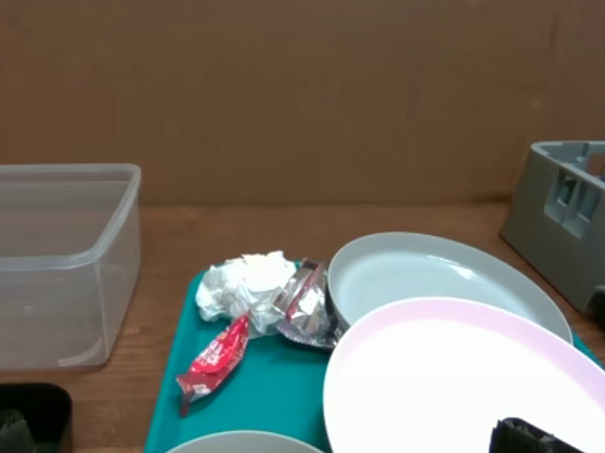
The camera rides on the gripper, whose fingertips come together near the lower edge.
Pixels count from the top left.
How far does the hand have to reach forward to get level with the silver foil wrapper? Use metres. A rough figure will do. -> 0.22 meters
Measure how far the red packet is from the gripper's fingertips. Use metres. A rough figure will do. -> 0.24 meters
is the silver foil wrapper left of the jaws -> no
